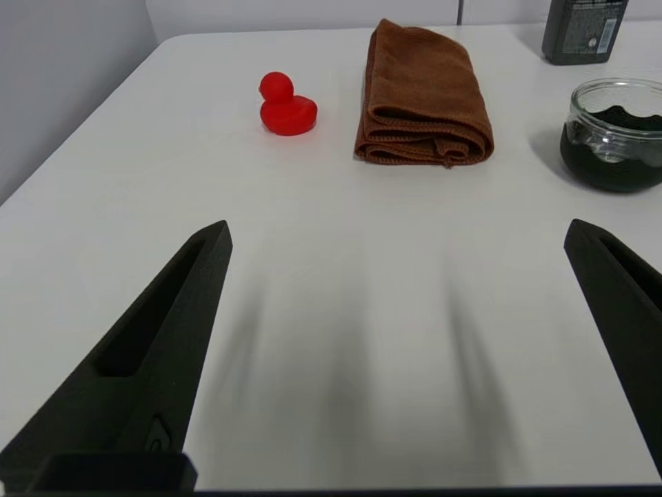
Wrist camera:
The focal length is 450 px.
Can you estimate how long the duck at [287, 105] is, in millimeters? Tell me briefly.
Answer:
Estimated 51 mm.
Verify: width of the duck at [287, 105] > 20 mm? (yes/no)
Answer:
yes
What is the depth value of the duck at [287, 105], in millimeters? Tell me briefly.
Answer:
Maybe 357 mm.
